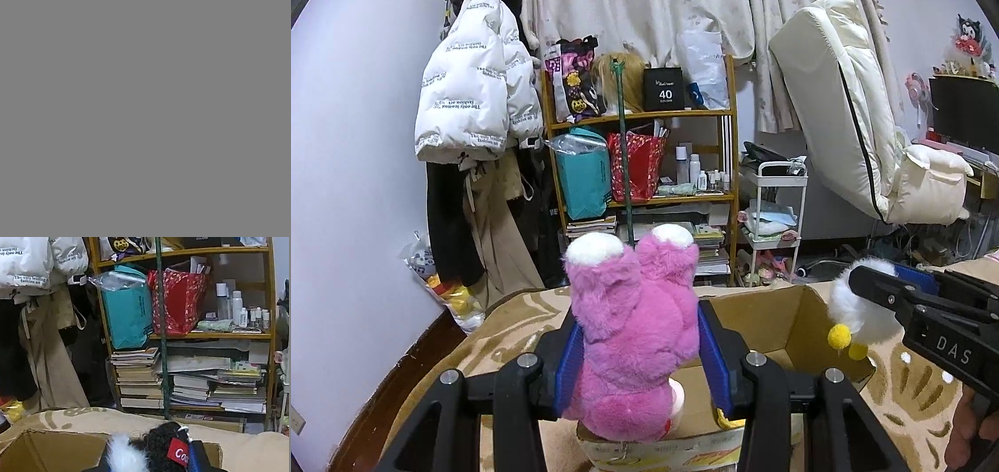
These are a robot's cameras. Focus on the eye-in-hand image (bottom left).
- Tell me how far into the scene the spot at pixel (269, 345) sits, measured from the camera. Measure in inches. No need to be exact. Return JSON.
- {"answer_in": 37}
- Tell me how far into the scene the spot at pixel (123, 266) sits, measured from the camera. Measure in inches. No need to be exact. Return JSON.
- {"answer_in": 39}
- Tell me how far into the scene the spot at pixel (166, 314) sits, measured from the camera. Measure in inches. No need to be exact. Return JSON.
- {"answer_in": 39}
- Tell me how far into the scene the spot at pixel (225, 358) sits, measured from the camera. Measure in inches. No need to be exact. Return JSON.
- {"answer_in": 41}
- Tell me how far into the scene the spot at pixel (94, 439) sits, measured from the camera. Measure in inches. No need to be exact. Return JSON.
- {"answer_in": 11}
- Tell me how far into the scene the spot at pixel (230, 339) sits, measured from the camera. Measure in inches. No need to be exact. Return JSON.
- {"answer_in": 39}
